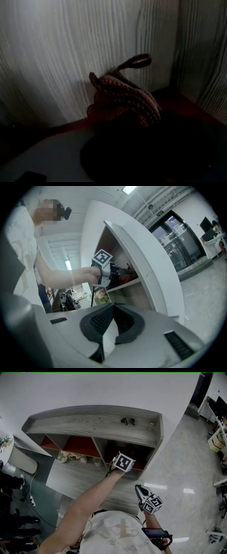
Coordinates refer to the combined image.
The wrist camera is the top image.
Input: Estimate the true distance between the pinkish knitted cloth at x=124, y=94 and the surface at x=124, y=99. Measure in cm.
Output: 0.4 centimetres
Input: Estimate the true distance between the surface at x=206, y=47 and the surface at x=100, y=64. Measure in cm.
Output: 12.9 centimetres
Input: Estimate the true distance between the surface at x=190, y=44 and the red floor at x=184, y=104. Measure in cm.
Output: 9.1 centimetres
